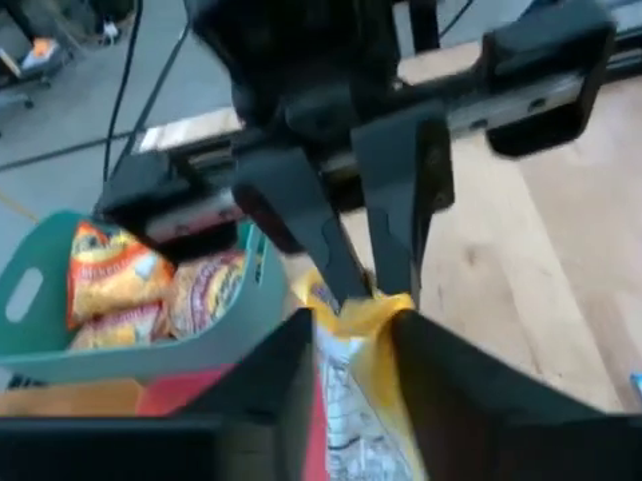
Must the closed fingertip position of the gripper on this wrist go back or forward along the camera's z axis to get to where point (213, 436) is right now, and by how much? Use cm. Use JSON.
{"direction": "back", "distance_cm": 7.5}

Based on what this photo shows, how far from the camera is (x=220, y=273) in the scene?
424mm

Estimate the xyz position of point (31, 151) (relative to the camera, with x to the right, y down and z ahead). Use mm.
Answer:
(-1927, -592, 2815)

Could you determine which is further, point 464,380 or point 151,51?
point 151,51

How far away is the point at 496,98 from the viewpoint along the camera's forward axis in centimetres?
15.2

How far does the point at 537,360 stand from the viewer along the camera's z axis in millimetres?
341

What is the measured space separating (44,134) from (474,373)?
3538mm

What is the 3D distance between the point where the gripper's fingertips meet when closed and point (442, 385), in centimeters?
3.9

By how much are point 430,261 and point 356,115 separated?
301mm

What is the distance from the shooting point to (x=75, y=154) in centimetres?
260.6

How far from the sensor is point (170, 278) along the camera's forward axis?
17.22 inches

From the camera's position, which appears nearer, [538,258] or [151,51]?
[538,258]

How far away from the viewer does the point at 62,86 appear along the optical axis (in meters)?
3.444

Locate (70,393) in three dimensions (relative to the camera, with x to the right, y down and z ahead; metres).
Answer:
(-0.225, 0.137, 0.378)

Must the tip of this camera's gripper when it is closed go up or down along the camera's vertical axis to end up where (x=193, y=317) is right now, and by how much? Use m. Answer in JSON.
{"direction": "down", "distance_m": 0.051}

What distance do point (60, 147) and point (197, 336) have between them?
2.985 m

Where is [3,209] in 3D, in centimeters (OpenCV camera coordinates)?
(-183.8, -18.2, 243.9)

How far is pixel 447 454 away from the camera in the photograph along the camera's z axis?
0.240ft

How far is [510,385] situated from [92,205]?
243.3 centimetres

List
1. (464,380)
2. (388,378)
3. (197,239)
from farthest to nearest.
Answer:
(197,239)
(388,378)
(464,380)

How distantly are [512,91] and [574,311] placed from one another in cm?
27.2

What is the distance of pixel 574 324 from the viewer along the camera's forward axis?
350mm

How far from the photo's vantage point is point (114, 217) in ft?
0.544

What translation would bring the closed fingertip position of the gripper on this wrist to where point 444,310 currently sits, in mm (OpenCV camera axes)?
(103, 43, 280)

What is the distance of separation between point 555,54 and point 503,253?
0.297 m

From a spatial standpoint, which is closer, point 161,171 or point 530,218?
point 161,171

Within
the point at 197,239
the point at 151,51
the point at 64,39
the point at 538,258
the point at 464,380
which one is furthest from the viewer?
the point at 64,39
